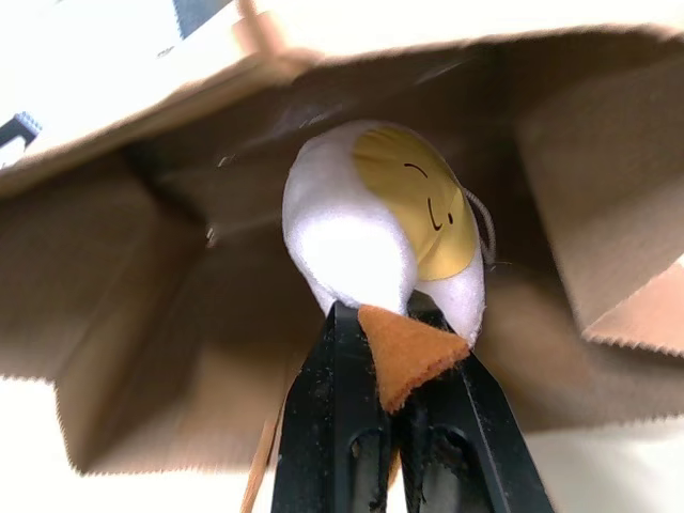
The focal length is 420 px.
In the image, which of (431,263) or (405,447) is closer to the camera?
(405,447)

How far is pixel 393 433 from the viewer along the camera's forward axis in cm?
6.5

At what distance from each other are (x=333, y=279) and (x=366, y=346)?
0.069 ft

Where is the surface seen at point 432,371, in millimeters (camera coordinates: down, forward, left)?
(17, 61, -14)

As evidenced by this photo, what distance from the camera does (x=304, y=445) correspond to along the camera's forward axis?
6.0 cm

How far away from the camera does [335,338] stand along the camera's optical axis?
7.4cm

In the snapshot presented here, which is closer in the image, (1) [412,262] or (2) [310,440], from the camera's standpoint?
(2) [310,440]

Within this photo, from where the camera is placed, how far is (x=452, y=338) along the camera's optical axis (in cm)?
6.3

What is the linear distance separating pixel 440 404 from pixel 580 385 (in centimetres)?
7.1

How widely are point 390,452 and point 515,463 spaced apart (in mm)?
18

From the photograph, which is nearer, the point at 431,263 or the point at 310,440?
the point at 310,440

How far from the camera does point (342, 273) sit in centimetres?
8.7

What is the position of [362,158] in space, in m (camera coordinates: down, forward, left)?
(-0.023, 0.098, -0.006)

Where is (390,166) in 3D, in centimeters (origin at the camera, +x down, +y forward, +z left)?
(-2.1, 9.9, -1.3)

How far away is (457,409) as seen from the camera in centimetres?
6.1

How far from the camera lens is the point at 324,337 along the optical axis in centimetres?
7.7

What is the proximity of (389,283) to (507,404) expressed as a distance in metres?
0.030

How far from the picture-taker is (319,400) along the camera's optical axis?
65 mm

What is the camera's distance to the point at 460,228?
107 mm
